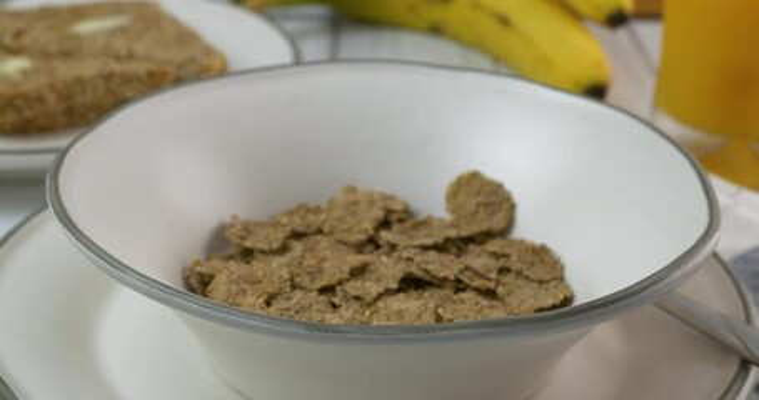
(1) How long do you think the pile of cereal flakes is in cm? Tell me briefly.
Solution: I'd say 10.6 cm.
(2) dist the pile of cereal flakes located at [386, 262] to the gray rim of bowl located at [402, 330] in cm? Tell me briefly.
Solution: Around 9.7 cm, point to point.
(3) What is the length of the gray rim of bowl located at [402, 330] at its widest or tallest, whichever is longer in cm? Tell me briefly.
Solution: I'd guess 15.1 cm.
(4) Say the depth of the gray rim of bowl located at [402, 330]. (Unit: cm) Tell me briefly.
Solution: Roughly 37.3 cm from the viewpoint.
